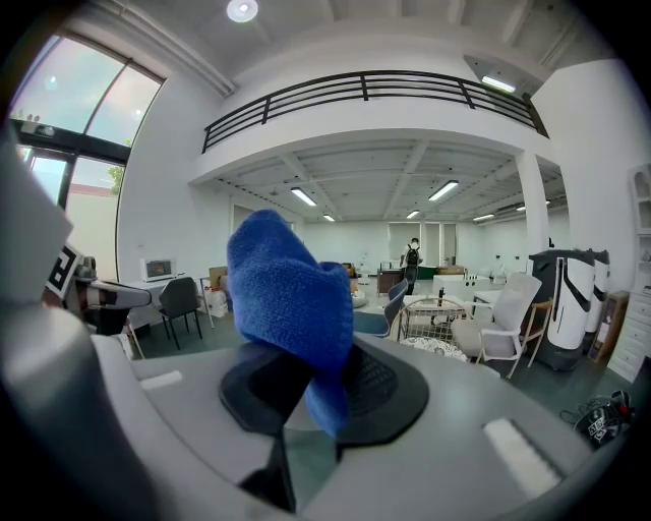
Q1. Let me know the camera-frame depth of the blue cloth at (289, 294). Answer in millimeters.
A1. 76 mm

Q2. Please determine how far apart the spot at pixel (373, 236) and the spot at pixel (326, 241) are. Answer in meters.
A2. 1.787 m

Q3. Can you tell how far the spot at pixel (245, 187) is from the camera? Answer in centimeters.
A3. 335.0 cm

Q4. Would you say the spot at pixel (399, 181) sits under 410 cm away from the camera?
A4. yes

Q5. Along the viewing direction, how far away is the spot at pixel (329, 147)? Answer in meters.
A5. 2.008 m

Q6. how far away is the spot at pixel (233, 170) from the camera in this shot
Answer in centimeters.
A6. 247.2 cm

